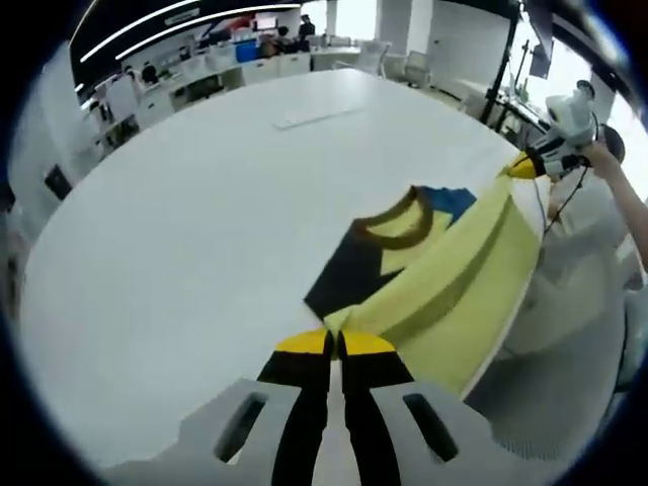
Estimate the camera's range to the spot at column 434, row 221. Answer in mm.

Maybe 289 millimeters.

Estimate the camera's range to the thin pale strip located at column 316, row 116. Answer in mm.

Maybe 482 millimeters.

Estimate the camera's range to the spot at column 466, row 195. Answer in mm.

Maybe 326 millimeters.

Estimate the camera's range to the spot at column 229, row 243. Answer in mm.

Maybe 256 millimeters.

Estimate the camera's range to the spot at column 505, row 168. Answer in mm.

Maybe 251 millimeters.

